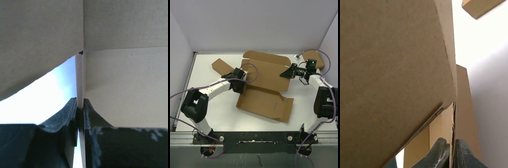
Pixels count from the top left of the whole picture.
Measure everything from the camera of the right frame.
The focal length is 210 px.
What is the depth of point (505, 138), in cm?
33.3
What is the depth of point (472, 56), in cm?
46.7
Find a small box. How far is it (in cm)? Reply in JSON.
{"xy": [484, 1], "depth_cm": 45.6}
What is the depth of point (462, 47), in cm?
50.7
